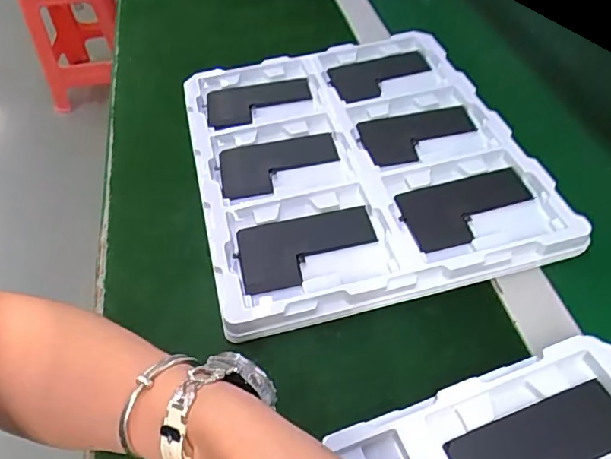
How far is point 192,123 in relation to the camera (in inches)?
19.58

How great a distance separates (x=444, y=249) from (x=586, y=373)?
12.2cm

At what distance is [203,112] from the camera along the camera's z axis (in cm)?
52.2

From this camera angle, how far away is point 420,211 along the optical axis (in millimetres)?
410

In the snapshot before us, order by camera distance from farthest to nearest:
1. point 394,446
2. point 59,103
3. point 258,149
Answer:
point 59,103, point 258,149, point 394,446

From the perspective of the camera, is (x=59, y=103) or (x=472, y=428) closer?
(x=472, y=428)

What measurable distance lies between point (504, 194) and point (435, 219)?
6.4 cm

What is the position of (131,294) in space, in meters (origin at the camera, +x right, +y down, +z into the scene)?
(-0.137, 0.051, 0.401)

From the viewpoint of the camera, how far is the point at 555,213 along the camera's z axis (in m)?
0.39

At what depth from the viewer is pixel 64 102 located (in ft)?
6.78

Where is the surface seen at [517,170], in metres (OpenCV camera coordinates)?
(0.178, -0.049, 0.428)

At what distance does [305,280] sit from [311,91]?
0.23 meters

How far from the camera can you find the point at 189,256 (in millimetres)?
412

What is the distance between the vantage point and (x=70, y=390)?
283mm

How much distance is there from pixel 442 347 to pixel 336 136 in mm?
214

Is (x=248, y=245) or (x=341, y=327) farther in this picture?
(x=248, y=245)

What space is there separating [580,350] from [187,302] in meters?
0.28

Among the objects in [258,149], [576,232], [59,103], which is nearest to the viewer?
[576,232]

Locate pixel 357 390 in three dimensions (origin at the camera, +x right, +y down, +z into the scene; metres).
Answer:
(0.034, 0.104, 0.328)

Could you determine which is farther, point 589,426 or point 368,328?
point 368,328

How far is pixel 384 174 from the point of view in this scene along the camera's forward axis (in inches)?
17.07

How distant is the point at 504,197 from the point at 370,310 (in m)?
0.15

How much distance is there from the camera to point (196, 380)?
0.26 metres
